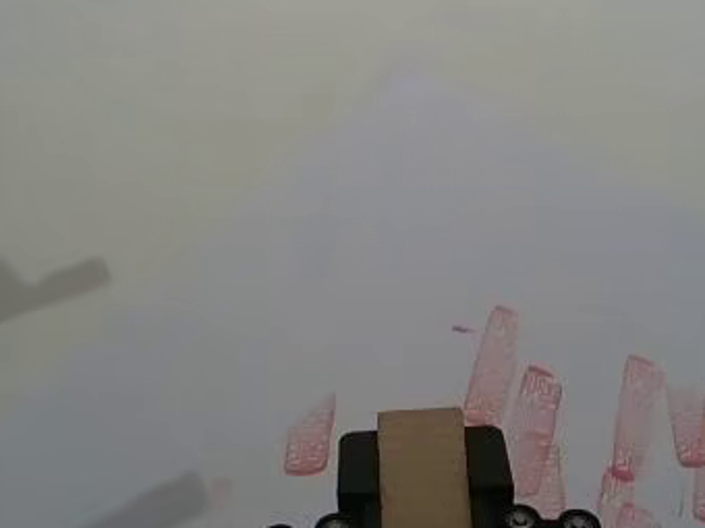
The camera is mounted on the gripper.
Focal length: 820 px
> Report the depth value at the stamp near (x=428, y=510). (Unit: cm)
15.6
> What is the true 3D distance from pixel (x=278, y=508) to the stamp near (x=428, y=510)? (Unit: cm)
8.4
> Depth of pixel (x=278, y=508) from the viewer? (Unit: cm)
23.0
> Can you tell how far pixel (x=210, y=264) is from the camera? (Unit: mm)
279
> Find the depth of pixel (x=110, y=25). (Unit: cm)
35.0
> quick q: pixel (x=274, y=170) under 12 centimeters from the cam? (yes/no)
no
